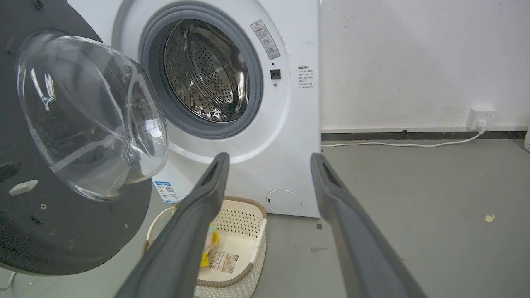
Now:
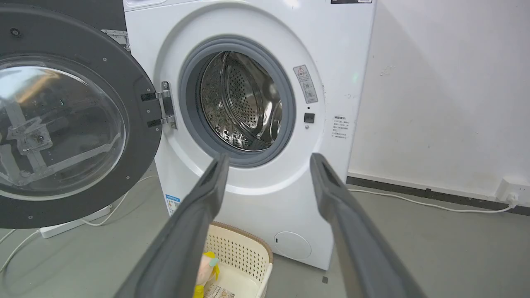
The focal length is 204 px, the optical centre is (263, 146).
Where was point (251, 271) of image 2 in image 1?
[251, 232]
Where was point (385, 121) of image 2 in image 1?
[356, 73]
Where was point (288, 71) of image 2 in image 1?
[246, 30]
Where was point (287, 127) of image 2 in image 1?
[256, 88]
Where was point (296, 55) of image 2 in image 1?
[250, 11]
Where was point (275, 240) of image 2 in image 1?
[268, 200]
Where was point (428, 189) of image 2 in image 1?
[404, 131]
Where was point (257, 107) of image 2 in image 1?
[230, 81]
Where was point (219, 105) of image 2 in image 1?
[190, 84]
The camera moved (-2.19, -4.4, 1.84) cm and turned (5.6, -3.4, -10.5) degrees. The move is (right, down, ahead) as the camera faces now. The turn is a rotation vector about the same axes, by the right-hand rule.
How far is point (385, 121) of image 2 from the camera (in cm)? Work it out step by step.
Same point in image 1: (356, 73)
Lens distortion: small
With the camera's turn undone = (356, 73) rotated by (-5.6, 3.4, 10.5) degrees = (378, 112)
Shift in y = 112 - 121 = -9 px, too small to triangulate
Estimated depth ≈ 86.4 cm
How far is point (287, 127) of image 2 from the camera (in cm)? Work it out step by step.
Same point in image 1: (256, 88)
Lens distortion: small
With the camera's turn undone = (256, 88) rotated by (-5.6, 3.4, 10.5) degrees = (277, 110)
Shift in y = 110 - 127 = -17 px
Pixels from centre = 110 - 146 = -36 px
Depth = (focal length * move down - pixels from centre * move ahead) / shift = (204 * (-4.4) - (-36) * 1.84) / (-17) = (-897.6 - (-66.24)) / (-17) = -831.36 / (-17) = 48.9 cm
